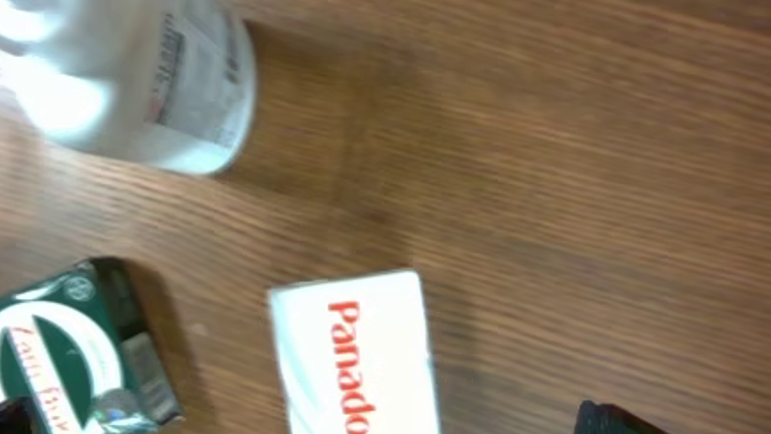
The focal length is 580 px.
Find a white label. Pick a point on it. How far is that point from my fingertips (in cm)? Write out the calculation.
Where the fingertips would meet: pixel (321, 428), depth ≈ 9.5 cm
White label: pixel (350, 325), depth ≈ 18.8 cm
Ahead = object depth - fingertip depth = 18.8 - 9.5 = 9.3 cm
Right of the fingertips ≈ 0.9 cm
Down from the fingertips ≈ 0.0 cm
Distance = √(ahead² + right² + down²) = √(9.3² + 0.9² + 0.0²) = 9.3 cm
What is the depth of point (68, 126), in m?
0.13
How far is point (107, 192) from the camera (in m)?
0.23
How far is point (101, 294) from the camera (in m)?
0.20
